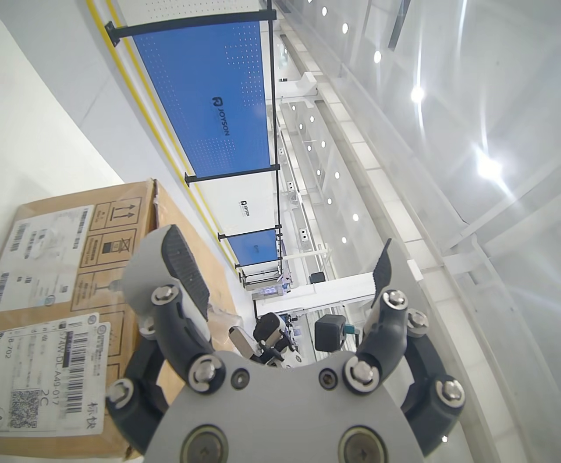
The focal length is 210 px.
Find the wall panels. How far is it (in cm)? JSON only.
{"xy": [206, 87], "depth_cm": 177.0}
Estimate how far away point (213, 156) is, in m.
2.366
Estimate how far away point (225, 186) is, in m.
2.783
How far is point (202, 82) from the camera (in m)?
1.729
